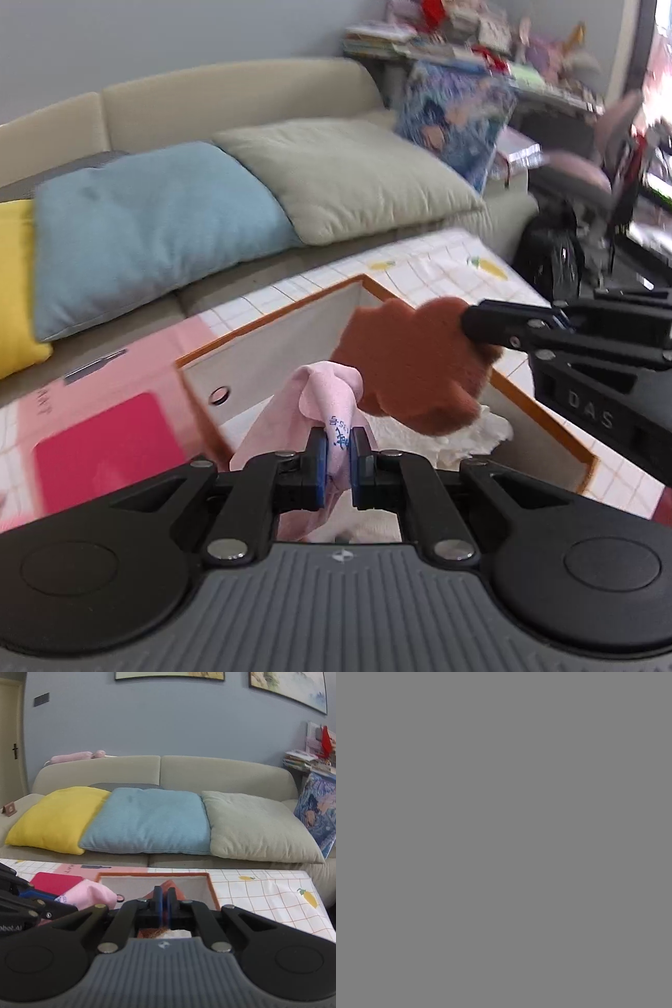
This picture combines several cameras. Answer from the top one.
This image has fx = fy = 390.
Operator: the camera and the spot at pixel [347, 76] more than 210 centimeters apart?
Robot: no
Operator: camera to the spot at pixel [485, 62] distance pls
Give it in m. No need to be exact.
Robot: 0.97 meters
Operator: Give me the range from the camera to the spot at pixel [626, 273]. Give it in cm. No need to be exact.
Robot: 156 centimeters
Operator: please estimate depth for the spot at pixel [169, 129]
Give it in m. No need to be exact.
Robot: 0.93 meters
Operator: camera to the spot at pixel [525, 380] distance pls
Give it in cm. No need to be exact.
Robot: 46 centimeters
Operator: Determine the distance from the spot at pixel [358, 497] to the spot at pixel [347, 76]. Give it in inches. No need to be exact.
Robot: 58 inches
